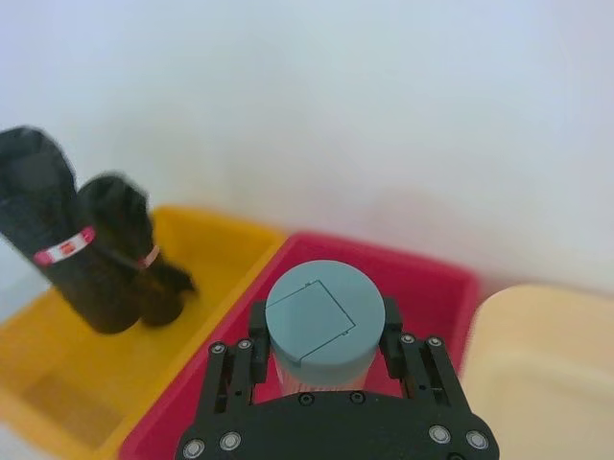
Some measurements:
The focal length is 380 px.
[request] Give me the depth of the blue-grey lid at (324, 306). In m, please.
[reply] approximately 0.16 meters
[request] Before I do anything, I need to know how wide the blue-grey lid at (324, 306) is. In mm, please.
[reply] approximately 49 millimeters
